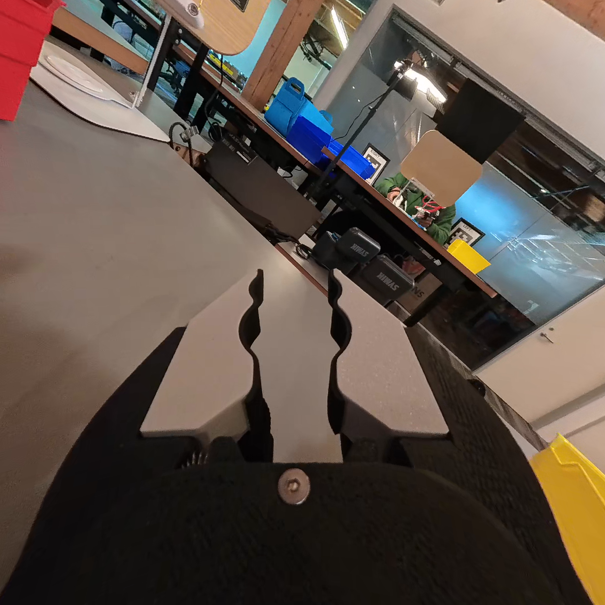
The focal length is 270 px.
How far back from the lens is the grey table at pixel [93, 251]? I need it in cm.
around 18.7 centimeters
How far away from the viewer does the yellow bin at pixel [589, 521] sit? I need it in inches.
around 6.0 inches
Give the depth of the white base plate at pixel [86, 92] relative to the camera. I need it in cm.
around 35.4 centimeters
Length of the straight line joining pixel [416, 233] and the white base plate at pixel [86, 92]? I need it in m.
around 1.426 meters
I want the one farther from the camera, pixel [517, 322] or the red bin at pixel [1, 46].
pixel [517, 322]
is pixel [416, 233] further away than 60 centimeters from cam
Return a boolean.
true
